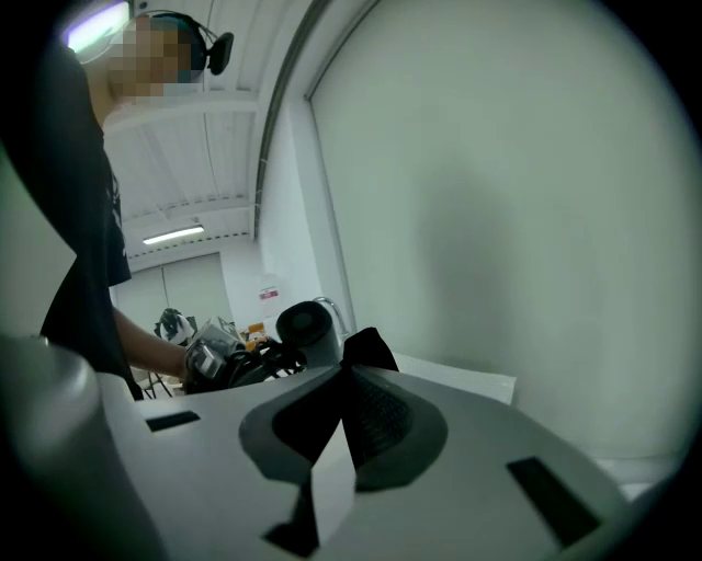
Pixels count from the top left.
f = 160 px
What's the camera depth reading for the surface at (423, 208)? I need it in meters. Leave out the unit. 0.463
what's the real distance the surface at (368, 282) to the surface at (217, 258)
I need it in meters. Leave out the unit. 4.325
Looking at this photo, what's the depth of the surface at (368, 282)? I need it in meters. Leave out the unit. 0.759
